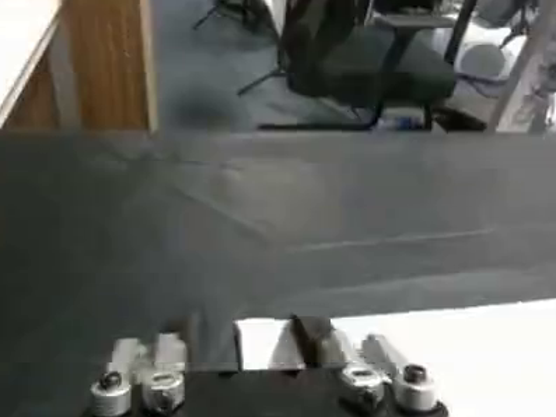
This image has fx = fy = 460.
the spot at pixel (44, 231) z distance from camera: 26.8 centimeters
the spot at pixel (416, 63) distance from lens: 145.3 centimeters
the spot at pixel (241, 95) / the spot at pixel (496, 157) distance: 203.4 centimeters
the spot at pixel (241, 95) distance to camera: 232.8 centimeters
